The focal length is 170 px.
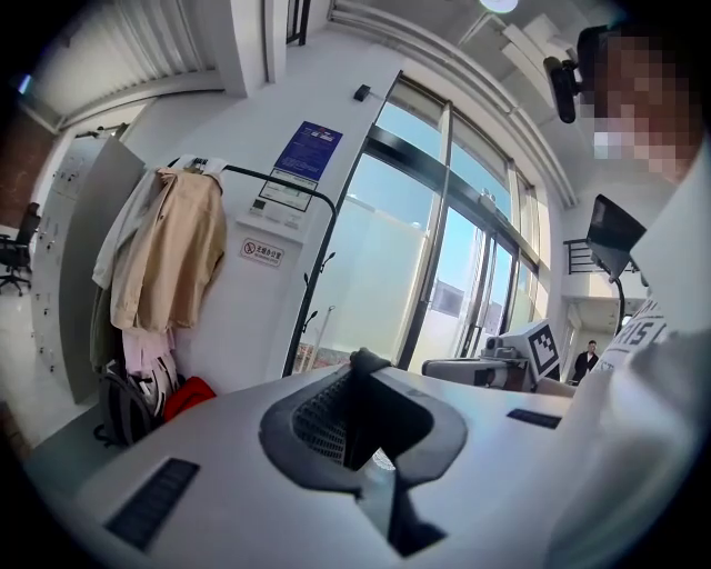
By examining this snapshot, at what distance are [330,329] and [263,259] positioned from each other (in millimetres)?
749

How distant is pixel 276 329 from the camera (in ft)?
2.990

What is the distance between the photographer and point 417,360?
1.493 metres

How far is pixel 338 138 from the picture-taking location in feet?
3.149

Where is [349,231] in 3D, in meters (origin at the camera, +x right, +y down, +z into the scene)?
(-0.048, -0.429, 1.361)

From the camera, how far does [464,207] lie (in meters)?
1.637

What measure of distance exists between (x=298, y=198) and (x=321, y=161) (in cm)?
30.7

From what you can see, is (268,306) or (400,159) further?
(400,159)

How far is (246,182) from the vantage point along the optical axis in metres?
0.820

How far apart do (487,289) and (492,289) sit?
0.484ft

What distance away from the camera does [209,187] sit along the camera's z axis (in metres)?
0.573

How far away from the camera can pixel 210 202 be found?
61.9 cm

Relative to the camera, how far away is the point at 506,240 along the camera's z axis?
1816 millimetres

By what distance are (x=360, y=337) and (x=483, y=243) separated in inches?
70.30

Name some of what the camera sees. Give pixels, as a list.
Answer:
- beige coat [168, 250]

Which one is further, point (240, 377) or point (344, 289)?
point (344, 289)

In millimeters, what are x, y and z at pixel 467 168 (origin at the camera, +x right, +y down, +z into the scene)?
(1421, -1462, 1655)
